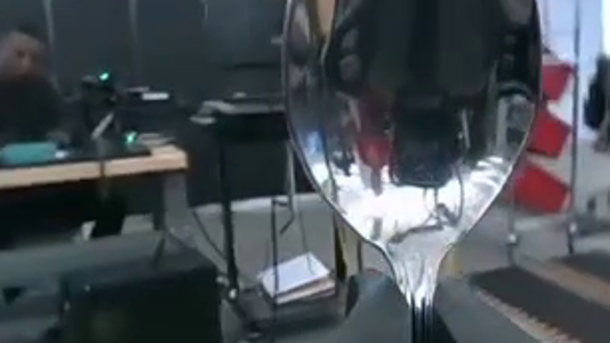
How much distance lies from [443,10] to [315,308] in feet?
8.805

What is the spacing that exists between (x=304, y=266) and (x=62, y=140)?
1127mm

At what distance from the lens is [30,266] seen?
220.3 cm

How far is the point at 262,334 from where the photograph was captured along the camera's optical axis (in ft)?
8.702

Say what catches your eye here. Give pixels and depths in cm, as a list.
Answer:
- shiny spoon (411, 28): 9.7 cm

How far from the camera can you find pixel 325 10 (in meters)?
0.099

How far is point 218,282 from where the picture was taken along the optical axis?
2.210 metres

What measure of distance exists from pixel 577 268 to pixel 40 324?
251.7 cm

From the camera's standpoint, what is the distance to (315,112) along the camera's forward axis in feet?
0.336

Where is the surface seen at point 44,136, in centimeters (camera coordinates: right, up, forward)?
(-95.5, 12.6, 250.7)

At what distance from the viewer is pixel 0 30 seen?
2.759 metres

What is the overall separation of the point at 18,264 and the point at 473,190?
2323mm

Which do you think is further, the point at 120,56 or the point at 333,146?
the point at 120,56

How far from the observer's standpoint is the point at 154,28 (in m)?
2.831

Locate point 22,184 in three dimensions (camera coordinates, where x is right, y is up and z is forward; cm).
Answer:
(-89.3, -4.4, 216.0)

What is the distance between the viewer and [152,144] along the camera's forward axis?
2.523 meters

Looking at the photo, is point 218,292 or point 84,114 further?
point 84,114

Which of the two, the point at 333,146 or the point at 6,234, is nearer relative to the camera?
the point at 333,146
